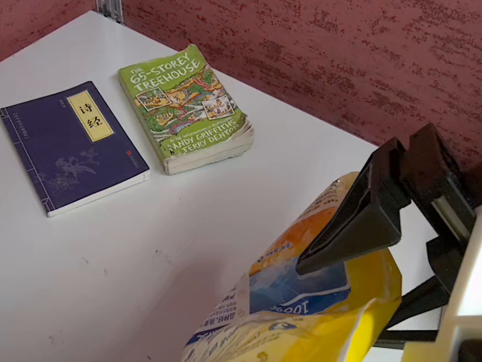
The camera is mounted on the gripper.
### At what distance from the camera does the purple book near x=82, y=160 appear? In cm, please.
48.4

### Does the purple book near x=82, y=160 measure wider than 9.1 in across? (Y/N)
N

